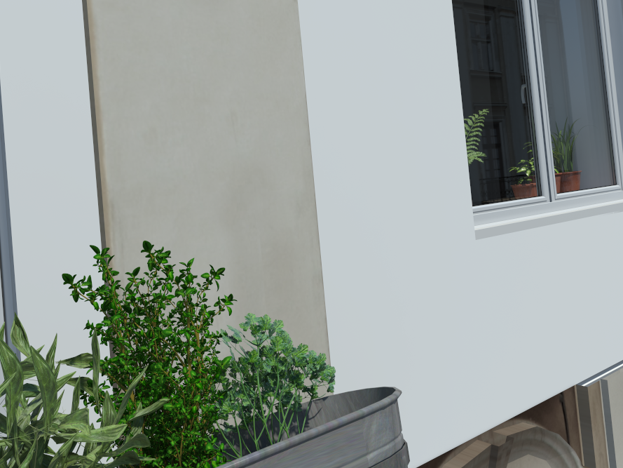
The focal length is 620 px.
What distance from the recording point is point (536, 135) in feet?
9.79

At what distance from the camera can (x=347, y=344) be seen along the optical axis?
6.71ft

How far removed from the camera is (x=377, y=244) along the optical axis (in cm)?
213

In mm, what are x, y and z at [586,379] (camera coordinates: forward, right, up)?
(3027, 1294, -679)

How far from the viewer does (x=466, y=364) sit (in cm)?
242

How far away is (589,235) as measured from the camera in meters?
3.01

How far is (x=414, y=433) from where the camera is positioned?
224cm

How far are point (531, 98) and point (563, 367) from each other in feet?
4.10

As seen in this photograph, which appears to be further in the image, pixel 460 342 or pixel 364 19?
pixel 460 342

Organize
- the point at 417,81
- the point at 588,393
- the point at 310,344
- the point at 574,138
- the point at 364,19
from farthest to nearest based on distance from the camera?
the point at 574,138 > the point at 588,393 > the point at 417,81 > the point at 364,19 > the point at 310,344

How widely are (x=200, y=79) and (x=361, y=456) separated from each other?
1.21m

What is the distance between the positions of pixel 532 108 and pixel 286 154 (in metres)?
1.70

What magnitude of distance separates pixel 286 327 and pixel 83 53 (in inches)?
36.0

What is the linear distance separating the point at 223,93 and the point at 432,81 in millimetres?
990

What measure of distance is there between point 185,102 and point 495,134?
1688mm

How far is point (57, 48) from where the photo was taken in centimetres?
146

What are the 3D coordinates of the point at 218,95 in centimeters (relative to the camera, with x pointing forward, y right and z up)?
(163, -25, 37)

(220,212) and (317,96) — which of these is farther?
(317,96)

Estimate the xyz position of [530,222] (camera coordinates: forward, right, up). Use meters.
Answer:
(2.71, 0.95, 0.05)

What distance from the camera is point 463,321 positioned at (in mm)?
2414

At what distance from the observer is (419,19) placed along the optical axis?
2269mm

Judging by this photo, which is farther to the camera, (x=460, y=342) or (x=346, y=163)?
(x=460, y=342)

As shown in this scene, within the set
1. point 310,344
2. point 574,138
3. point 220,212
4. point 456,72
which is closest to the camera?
point 220,212
